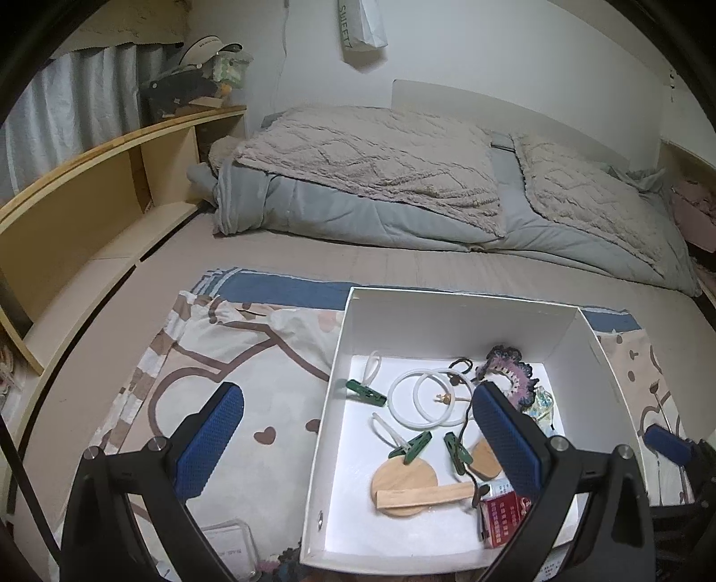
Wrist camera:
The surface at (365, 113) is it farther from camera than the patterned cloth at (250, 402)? yes
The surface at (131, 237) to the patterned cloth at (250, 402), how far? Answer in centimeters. 65.7 centimeters
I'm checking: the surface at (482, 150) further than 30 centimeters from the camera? yes
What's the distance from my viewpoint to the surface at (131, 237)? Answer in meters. 0.577 meters
